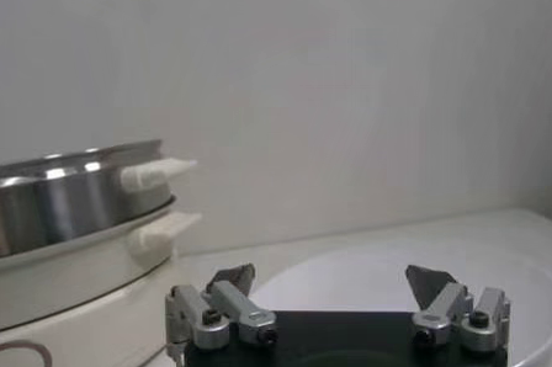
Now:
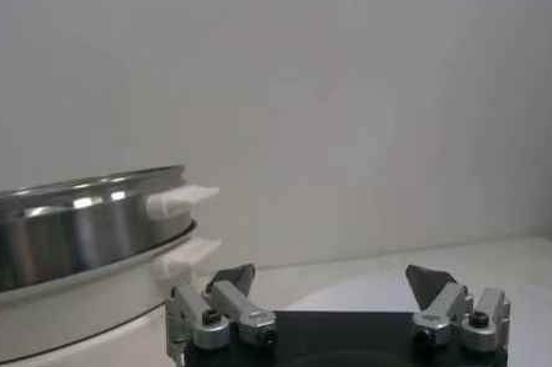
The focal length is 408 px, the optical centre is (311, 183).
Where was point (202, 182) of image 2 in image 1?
[185, 161]
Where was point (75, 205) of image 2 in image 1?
[47, 175]
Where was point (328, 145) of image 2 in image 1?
[311, 121]
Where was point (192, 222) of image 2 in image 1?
[172, 196]
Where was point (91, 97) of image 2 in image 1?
[68, 76]
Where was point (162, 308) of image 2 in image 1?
[142, 281]
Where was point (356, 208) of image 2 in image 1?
[340, 184]
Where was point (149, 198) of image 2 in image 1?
[124, 170]
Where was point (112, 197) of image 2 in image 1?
[86, 168]
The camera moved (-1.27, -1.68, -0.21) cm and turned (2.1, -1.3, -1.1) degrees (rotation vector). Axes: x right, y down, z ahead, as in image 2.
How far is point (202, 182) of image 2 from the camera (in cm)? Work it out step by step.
Same point in image 1: (185, 161)
Lens distortion: small
Without the rotation = (185, 161) rotated by (-2.1, 1.3, 1.1) degrees = (196, 174)
Shift in y = 174 - 182 = -8 px, too small to triangulate
Depth by eye: about 76.9 cm
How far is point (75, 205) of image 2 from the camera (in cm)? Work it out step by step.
Same point in image 1: (47, 175)
Lens distortion: small
Without the rotation = (47, 175) rotated by (-2.1, 1.3, 1.1) degrees = (60, 185)
Shift in y = 185 - 205 = -20 px
Pixels from centre = 185 - 183 = 2 px
Depth = (focal length * move down - pixels from centre * move ahead) / shift = (408 * (-1.68) - 2 * (-0.21)) / (-20) = (-685.44 - (-0.42)) / (-20) = -685.02 / (-20) = 34.3 cm
